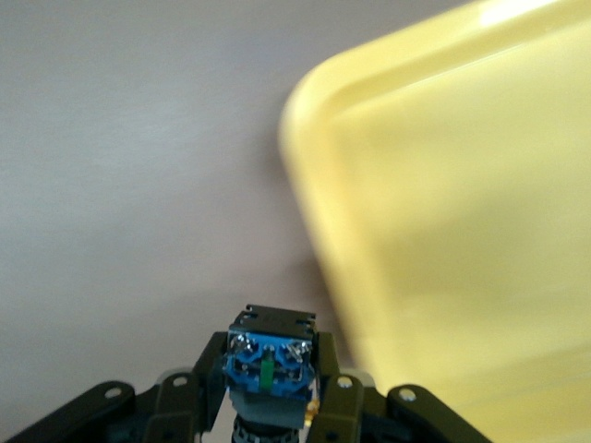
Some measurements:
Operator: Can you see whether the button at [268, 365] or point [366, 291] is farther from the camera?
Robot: Point [366, 291] is deeper.
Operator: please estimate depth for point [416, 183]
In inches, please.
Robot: About 8.1 inches.
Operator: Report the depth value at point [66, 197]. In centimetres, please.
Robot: The camera is 21.9 centimetres from point [66, 197].
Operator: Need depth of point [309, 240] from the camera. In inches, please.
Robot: Maybe 8.6 inches.
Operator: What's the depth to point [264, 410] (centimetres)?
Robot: Approximately 13.1 centimetres.
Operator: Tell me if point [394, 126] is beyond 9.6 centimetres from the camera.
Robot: yep
